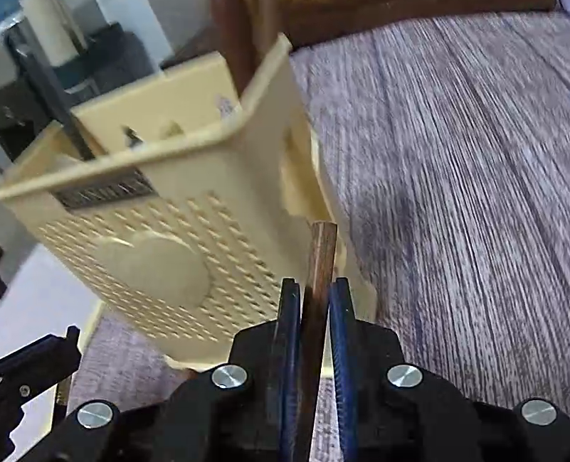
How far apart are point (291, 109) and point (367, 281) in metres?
0.135

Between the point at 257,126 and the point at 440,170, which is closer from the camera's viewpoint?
the point at 257,126

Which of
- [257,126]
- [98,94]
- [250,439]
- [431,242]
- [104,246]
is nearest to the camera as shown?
[250,439]

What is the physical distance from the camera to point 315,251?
0.126m

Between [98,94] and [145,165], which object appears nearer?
[145,165]

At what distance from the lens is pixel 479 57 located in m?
0.388

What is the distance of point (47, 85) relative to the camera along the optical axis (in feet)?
2.585

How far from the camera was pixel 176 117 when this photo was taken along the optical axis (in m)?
0.200

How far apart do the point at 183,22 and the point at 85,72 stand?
0.909 ft

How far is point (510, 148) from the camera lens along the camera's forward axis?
28.2 cm

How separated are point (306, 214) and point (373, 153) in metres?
0.196

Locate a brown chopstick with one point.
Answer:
(304, 395)

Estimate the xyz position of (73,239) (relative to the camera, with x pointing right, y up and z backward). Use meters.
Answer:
(-0.094, -0.006, -0.180)

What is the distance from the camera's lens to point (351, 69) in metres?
0.470

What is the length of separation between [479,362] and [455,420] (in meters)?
0.141

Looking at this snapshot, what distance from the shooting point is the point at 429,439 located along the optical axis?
0.213 feet

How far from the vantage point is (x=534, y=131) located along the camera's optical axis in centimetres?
28.4

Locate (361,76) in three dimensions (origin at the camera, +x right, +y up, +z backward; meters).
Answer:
(0.083, 0.167, -0.450)
